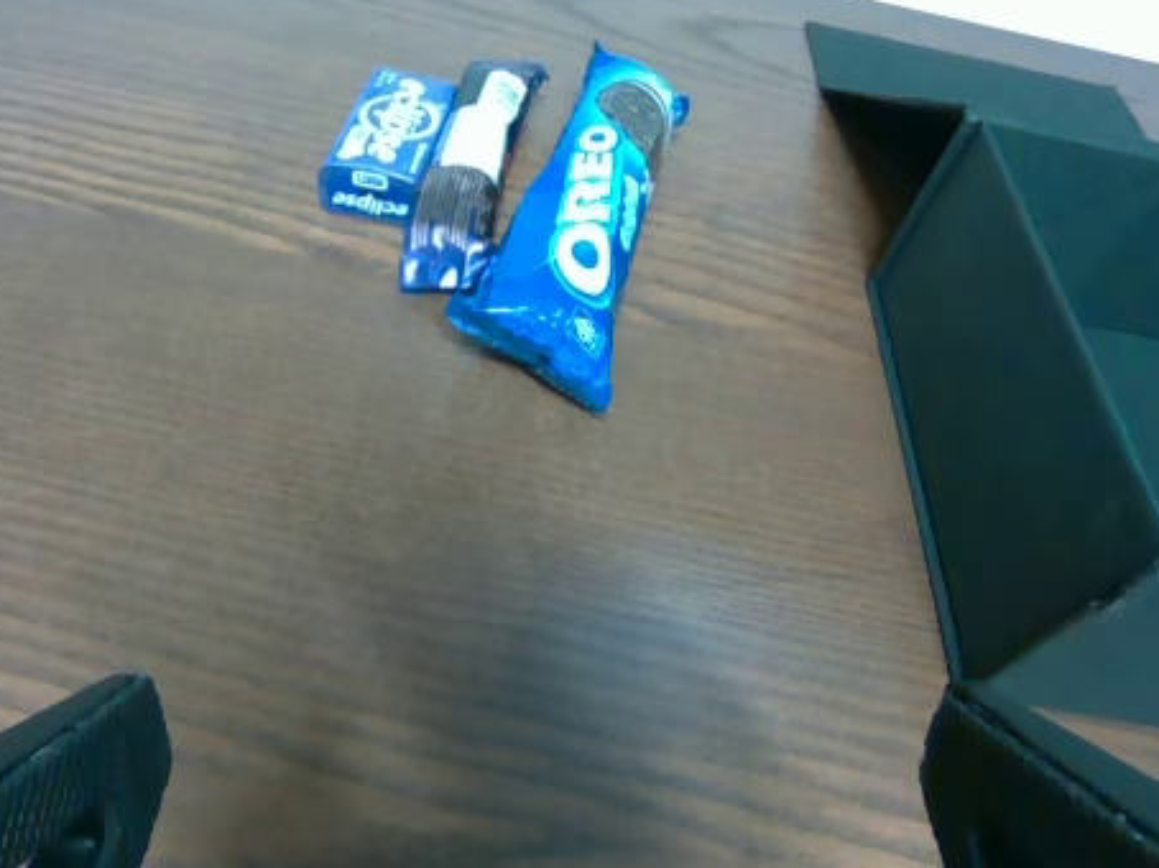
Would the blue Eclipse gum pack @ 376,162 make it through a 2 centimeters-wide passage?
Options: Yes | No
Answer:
No
